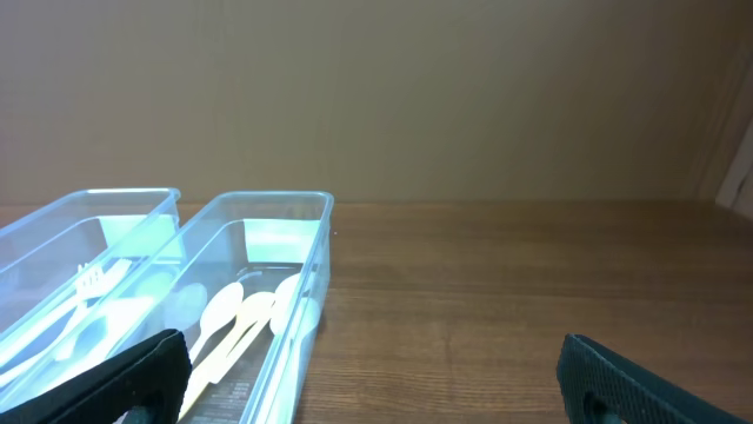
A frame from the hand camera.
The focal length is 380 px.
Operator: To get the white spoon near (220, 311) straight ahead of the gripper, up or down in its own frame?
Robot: down
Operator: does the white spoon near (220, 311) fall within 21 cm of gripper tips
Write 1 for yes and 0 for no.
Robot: 0
